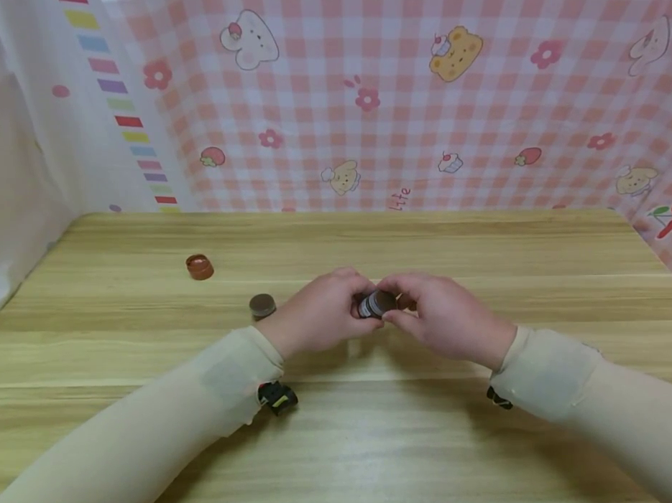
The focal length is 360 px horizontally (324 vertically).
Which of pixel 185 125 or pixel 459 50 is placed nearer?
pixel 459 50

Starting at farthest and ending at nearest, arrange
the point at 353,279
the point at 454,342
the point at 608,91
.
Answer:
the point at 608,91 > the point at 353,279 > the point at 454,342

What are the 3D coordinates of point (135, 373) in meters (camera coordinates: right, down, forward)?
(-0.245, 0.167, 0.463)

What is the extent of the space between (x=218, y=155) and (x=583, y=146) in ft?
1.899

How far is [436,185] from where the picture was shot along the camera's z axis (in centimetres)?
61.9

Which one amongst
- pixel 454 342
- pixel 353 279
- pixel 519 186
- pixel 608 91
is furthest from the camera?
pixel 519 186

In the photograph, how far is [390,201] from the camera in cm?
65.3

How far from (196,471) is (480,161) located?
0.598m

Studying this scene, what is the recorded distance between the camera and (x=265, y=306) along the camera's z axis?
49.5 cm

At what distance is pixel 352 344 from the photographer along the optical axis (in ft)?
1.574

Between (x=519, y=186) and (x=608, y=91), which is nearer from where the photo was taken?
(x=608, y=91)

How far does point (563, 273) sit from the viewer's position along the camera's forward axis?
53.8cm

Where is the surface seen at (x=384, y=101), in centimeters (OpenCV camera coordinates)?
(6.8, -23.4, 49.8)

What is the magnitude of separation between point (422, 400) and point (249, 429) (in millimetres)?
199

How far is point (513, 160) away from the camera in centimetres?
57.1

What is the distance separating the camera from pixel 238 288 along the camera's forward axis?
1.827 feet

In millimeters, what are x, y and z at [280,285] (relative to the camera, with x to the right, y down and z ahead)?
(-85, 59, 559)

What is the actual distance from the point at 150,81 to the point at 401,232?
424mm

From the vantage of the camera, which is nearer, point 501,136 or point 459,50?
point 459,50

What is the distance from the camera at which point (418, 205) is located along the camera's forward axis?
65.5cm

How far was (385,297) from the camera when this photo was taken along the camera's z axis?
1.360ft

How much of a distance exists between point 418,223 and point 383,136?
187 mm

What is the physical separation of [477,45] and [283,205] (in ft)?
1.337
